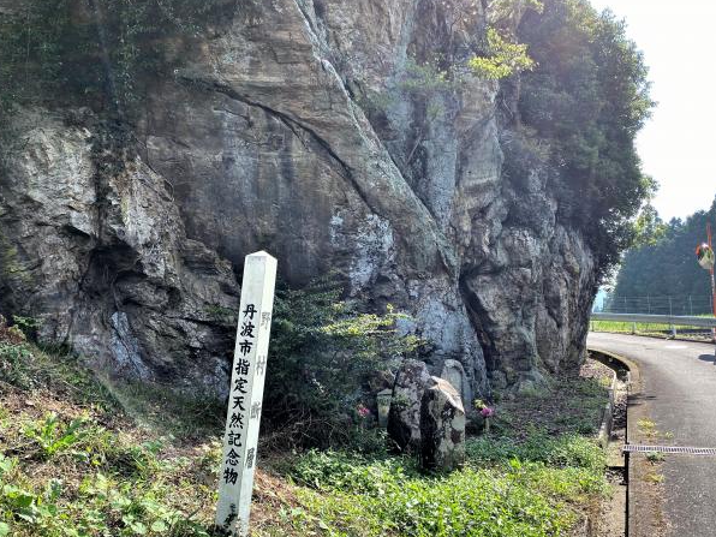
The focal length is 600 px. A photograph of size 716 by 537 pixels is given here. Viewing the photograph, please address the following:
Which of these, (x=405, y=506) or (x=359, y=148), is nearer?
(x=405, y=506)

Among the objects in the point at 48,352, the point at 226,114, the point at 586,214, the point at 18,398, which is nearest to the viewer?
the point at 18,398

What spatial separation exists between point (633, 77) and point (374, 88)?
1150 centimetres

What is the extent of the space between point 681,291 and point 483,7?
43.8 meters

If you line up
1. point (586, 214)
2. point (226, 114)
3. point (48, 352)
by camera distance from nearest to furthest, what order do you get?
point (48, 352) < point (226, 114) < point (586, 214)

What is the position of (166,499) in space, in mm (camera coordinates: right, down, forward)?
(-1511, 1818, 4666)

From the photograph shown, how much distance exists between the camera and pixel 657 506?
25.4 ft

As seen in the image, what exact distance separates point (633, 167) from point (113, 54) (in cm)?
1618

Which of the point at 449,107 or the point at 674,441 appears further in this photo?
the point at 449,107

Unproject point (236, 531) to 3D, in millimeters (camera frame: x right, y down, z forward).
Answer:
(-890, 1920, 4324)

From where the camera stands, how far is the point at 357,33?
12.3 metres

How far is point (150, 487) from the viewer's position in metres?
4.82

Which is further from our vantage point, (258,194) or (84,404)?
(258,194)

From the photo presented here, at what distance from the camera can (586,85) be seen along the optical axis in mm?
18046

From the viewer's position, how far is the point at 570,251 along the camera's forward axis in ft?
61.0

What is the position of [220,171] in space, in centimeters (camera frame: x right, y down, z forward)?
(-223, -157, 972)

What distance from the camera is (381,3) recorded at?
12709mm

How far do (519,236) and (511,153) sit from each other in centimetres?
243

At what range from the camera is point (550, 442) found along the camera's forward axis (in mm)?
9724

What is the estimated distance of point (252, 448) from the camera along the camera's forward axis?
15.0 ft

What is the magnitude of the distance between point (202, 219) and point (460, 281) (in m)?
7.35

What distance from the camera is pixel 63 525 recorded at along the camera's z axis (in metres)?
3.86

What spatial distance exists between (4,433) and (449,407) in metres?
5.12
